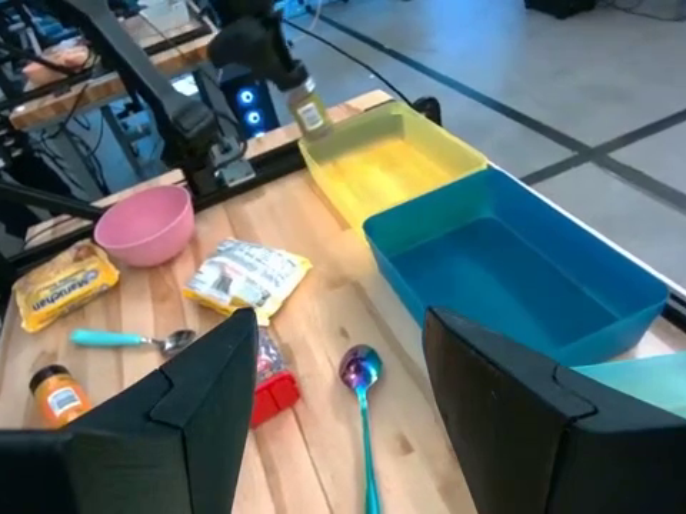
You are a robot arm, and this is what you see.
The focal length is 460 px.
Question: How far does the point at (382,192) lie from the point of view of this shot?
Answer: Approximately 70.8 cm

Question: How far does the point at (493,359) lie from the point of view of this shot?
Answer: Approximately 8.4 cm

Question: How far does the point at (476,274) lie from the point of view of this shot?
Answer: Approximately 55.3 cm

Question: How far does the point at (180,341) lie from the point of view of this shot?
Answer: Approximately 55.4 cm

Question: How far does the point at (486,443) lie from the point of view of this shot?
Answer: Approximately 8.6 cm

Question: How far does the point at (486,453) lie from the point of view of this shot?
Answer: Approximately 8.6 cm

